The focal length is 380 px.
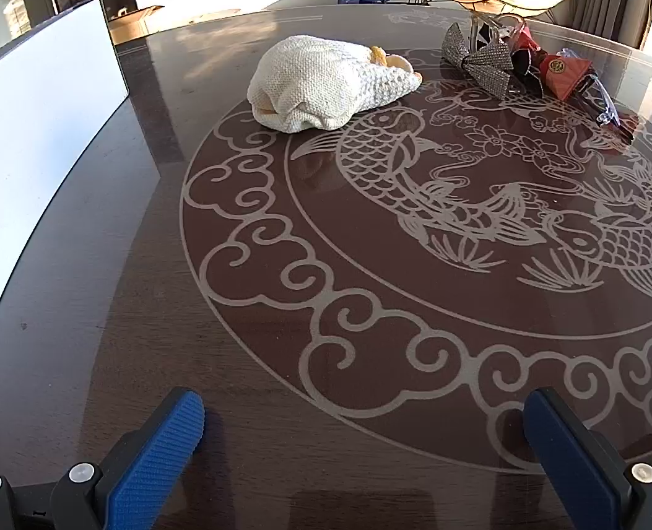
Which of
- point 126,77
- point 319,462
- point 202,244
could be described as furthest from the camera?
point 126,77

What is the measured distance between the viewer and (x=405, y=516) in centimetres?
8.9

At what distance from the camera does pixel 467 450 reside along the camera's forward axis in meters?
0.099

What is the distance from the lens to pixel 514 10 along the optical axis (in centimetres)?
129.6

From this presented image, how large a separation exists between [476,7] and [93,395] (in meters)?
1.894

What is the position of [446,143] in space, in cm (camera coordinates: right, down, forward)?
(6.4, -6.7, 19.4)

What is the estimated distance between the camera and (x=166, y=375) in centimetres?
12.3

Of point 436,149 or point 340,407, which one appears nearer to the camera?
point 340,407

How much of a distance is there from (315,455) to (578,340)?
101 mm

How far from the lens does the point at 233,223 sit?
166mm

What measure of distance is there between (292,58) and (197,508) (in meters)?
0.195

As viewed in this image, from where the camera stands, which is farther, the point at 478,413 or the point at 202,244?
the point at 202,244

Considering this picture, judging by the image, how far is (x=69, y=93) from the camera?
20.3 centimetres

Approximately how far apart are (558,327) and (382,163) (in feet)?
0.371

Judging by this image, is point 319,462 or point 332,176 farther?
point 332,176

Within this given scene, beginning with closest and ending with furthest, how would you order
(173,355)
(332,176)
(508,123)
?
(173,355) < (332,176) < (508,123)

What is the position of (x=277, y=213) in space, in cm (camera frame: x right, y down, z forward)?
(-2.1, -2.3, 16.7)

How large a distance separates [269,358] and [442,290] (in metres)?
0.066

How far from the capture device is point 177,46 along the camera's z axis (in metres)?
0.364

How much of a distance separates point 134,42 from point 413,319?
0.540 meters

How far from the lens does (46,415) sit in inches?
4.47

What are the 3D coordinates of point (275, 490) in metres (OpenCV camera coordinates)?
(-0.016, 0.065, 0.097)

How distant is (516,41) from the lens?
21.5 centimetres
